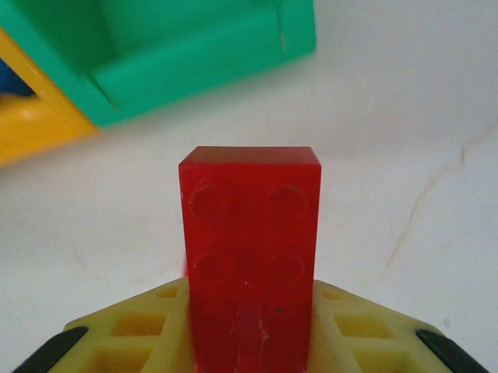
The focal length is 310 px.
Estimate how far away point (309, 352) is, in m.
0.074
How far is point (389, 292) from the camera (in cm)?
18.1
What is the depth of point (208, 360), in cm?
7.9
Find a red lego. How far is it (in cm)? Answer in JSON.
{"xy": [250, 198], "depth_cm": 6.8}
